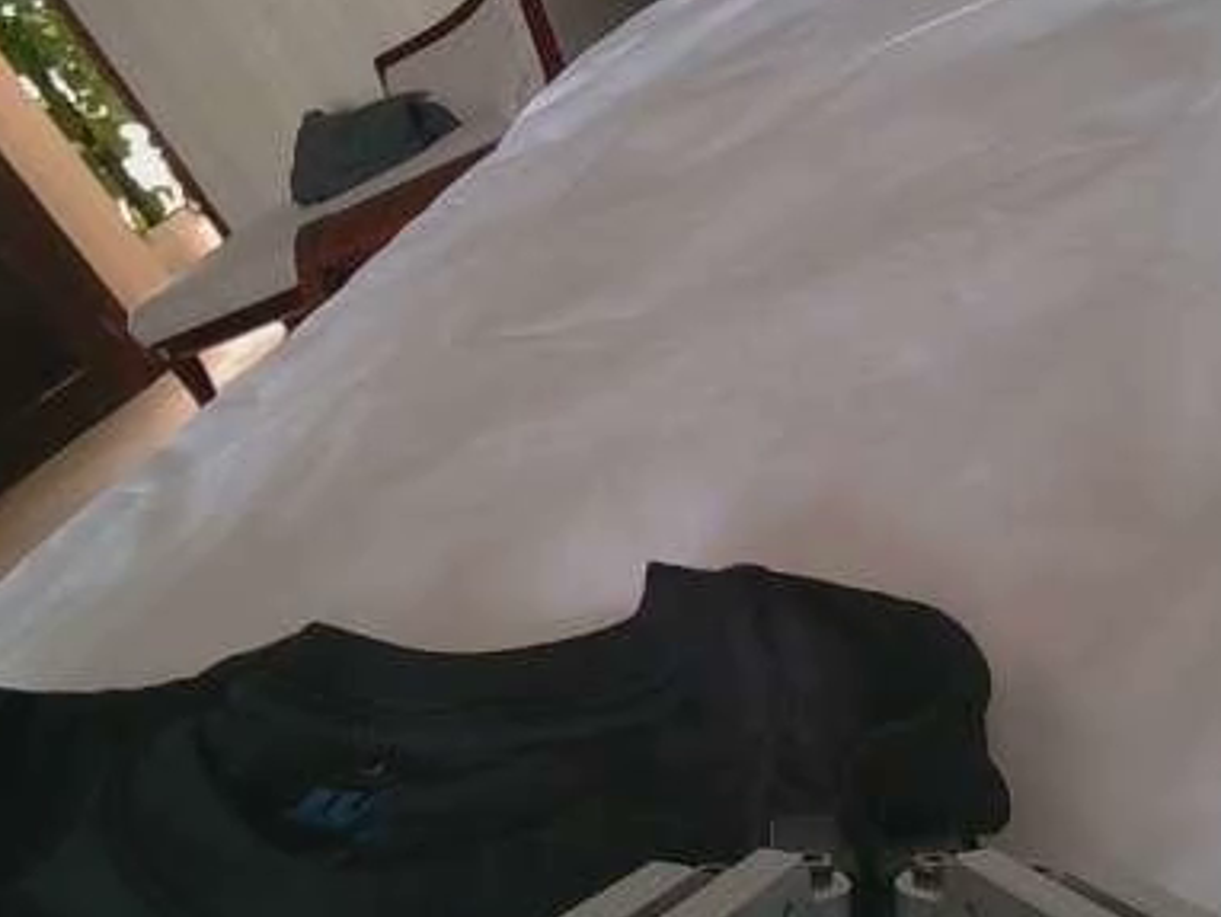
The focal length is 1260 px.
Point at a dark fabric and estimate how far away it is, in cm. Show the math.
Location: (356, 142)
Endpoints: (293, 169), (430, 100)
Size in the image = √((430 - 293)² + (169 - 100)²) = 153 px
True size ≈ 44.1 cm
Depth = focal length × true size / size in the image = 1260 × 44.1 / 153 = 363.2 cm
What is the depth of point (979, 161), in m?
0.482
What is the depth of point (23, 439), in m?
4.362
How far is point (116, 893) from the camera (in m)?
0.299
